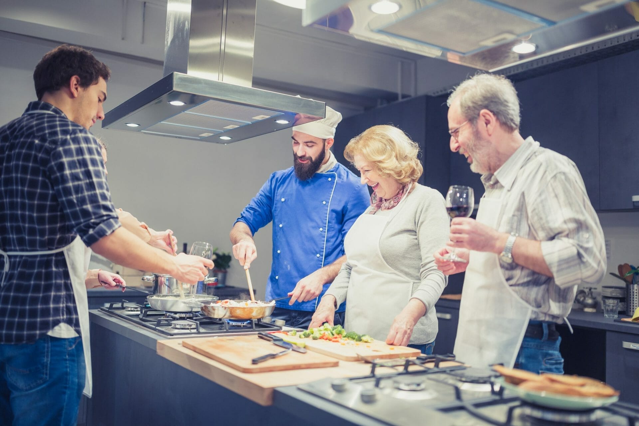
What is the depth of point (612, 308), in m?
3.168
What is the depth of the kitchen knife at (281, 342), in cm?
155.9
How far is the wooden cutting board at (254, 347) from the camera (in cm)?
138.4
